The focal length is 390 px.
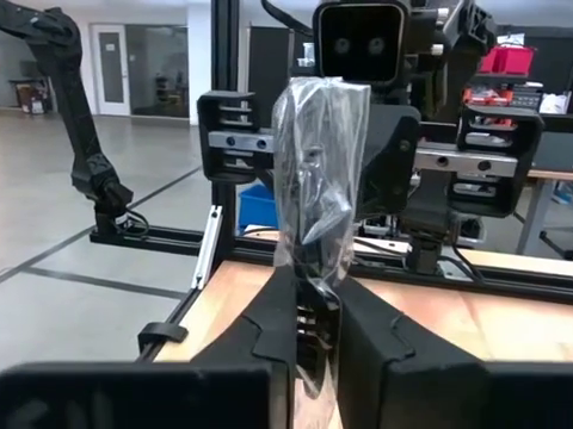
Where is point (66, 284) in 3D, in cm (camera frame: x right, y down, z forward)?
(-124.1, 39.3, 209.6)

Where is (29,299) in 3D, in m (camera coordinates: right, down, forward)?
(-1.349, 0.447, 1.935)

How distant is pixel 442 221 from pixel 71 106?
63.0 centimetres

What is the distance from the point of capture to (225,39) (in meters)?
0.595

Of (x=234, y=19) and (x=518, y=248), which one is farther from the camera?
(x=518, y=248)

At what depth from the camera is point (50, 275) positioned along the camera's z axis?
85.17 inches

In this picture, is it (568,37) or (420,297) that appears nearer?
(420,297)

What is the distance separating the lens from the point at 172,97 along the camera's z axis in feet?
17.609

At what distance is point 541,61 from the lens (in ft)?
12.912

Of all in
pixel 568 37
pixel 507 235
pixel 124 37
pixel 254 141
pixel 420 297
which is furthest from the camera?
pixel 124 37

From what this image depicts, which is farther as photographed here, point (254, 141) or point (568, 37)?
point (568, 37)

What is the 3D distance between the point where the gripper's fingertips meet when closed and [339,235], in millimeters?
17

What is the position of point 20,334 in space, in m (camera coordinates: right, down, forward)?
(-1.211, 0.546, 1.678)

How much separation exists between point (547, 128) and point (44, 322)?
2.700 meters

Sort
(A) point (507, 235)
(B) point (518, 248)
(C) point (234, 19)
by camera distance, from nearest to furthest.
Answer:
(C) point (234, 19) < (B) point (518, 248) < (A) point (507, 235)

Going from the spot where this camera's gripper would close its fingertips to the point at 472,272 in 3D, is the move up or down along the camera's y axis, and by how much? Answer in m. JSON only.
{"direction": "down", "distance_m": 0.081}

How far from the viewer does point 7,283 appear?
6.762ft

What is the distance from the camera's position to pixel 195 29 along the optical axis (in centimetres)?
504.3

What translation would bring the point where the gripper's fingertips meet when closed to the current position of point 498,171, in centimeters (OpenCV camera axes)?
(10.2, -4.1, 9.1)

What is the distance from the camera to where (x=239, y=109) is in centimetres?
23.3

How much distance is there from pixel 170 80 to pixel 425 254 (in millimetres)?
5364

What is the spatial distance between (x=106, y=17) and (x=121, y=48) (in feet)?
1.361

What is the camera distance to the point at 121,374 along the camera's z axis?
0.110 ft

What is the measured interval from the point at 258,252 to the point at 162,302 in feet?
4.821

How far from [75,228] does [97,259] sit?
56.2 centimetres

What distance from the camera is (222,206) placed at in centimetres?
68.5

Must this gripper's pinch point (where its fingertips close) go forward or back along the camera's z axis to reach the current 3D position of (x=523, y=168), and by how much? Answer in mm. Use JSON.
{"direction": "forward", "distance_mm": 91}
